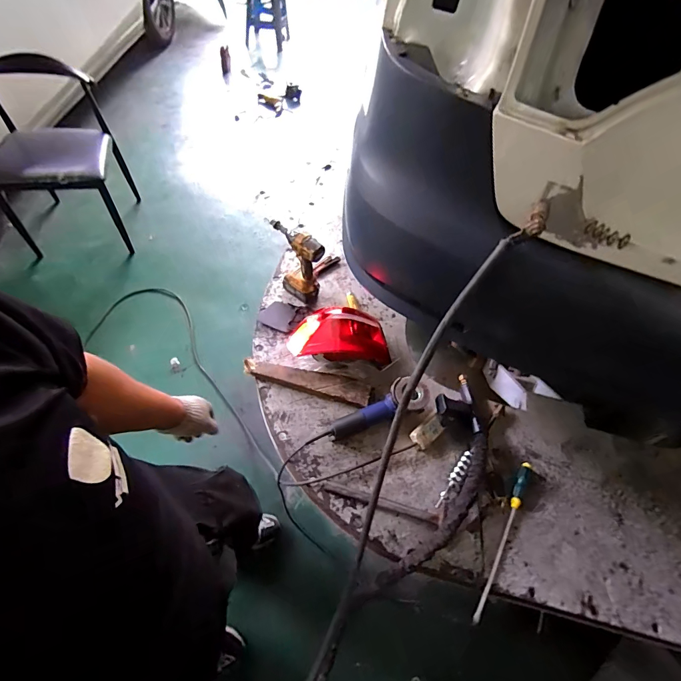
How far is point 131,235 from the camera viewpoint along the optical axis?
6.735 ft

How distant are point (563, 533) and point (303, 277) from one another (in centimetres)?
101.7

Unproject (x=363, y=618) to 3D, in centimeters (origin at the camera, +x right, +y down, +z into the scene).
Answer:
(7.6, 90.9, 122.9)

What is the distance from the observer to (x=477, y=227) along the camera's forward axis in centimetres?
62.1

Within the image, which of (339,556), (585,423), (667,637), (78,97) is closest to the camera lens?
(667,637)

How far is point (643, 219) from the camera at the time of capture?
0.532 meters

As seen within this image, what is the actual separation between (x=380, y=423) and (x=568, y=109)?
779 millimetres

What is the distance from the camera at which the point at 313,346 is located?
1062mm

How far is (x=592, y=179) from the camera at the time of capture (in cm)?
51.9

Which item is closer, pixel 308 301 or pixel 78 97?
pixel 308 301

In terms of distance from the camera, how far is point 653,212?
20.69 inches

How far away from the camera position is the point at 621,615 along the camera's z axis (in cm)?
87.1

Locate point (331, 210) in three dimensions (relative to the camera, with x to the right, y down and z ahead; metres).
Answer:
(-0.037, -0.545, 1.580)

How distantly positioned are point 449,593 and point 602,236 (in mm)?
1214

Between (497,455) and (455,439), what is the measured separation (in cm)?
12.5

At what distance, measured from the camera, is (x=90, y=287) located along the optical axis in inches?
75.09

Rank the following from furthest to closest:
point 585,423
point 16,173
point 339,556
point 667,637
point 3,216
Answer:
point 3,216 → point 16,173 → point 339,556 → point 585,423 → point 667,637

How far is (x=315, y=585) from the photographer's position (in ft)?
4.031

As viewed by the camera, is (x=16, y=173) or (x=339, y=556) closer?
(x=339, y=556)

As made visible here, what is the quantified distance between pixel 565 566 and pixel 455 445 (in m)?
0.368

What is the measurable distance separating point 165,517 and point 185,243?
1.961 metres

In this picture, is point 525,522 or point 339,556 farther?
point 339,556

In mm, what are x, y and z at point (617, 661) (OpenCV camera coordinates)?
(936, 1085, 1271)
